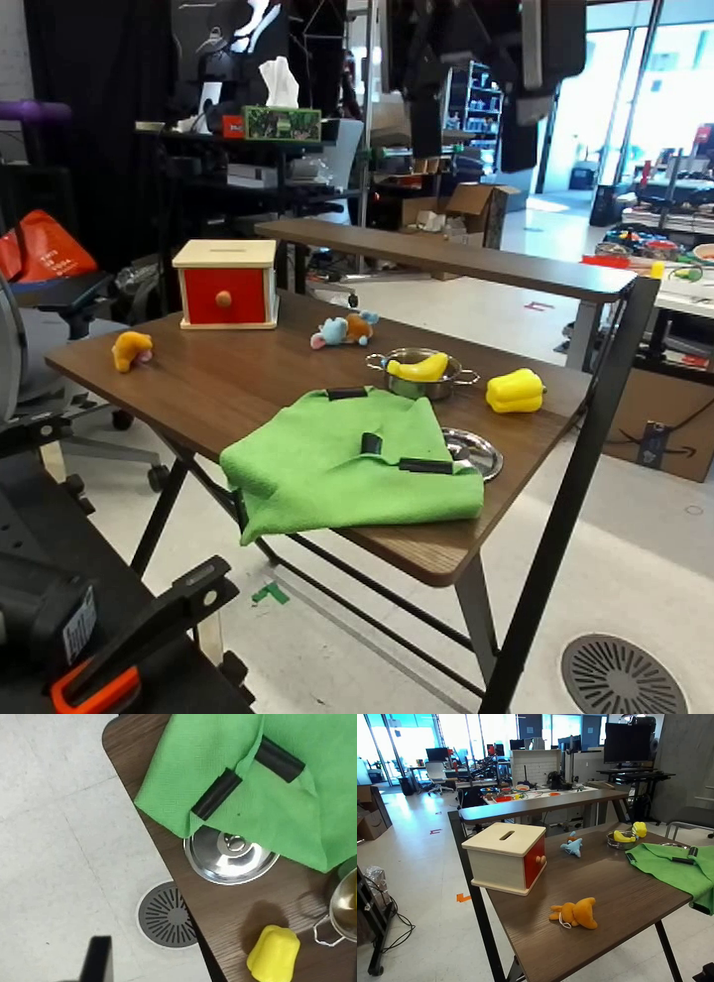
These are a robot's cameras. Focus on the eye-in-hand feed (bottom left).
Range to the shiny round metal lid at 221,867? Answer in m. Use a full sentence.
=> Seen from the camera, the shiny round metal lid at 221,867 lies at a depth of 0.458 meters.
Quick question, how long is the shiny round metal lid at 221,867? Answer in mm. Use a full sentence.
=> In the real world, the longest dimension of the shiny round metal lid at 221,867 is about 90 millimeters.
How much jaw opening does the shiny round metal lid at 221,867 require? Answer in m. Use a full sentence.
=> Width-wise, the shiny round metal lid at 221,867 comes in at 0.053 meters.
